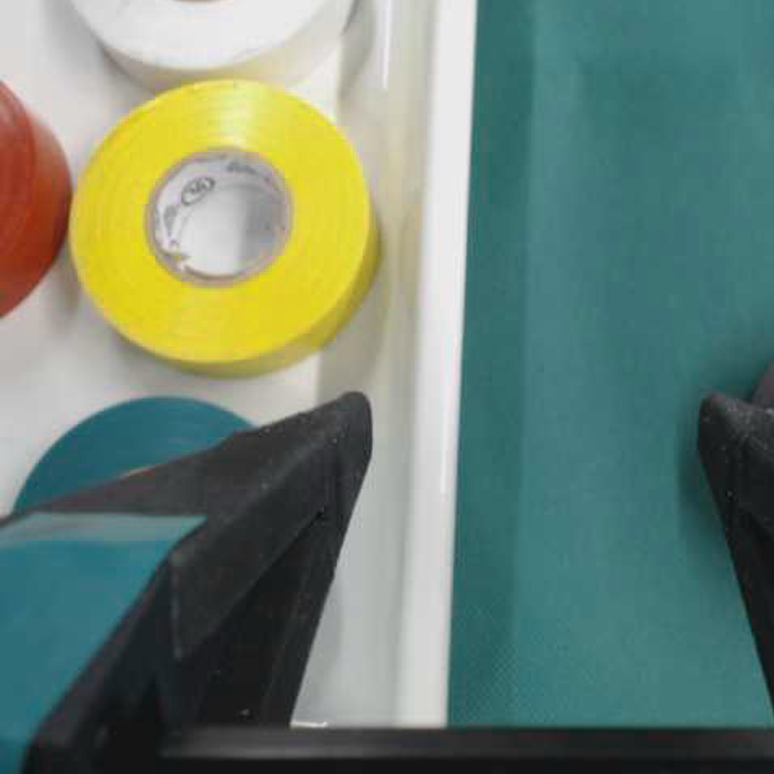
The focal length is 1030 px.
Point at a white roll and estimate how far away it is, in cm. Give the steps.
Pixel: (170, 41)
Edges: (101, 42), (335, 42)
Size in pixels = 335 - 101 = 234 px
Actual size ~ 6.1 cm
Distance from the camera = focal length * actual size / size in pixels = 1030 * 6.1 / 234 = 26.9 cm
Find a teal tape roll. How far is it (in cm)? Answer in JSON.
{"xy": [146, 433], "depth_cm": 24.3}
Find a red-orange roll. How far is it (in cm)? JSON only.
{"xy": [34, 167], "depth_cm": 26.0}
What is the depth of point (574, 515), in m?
0.256
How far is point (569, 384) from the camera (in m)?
0.264
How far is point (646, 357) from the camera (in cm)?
26.6
